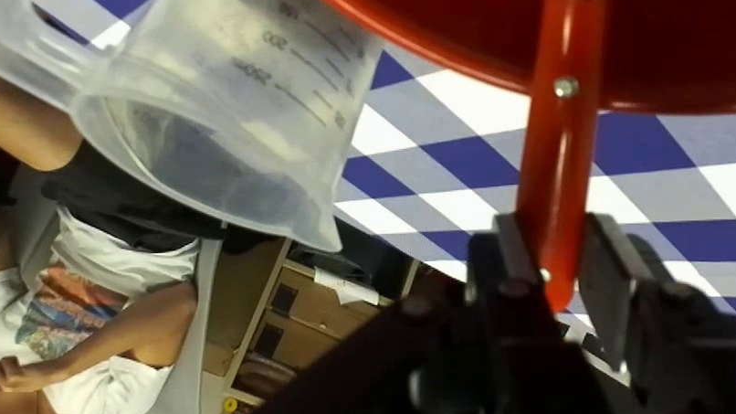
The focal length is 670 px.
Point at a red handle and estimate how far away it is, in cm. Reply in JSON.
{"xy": [572, 39], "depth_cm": 14.7}
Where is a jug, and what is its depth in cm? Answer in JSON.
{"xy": [219, 103], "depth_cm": 18.4}
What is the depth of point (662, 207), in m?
0.316
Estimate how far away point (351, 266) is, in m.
1.892
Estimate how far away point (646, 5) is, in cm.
17.9
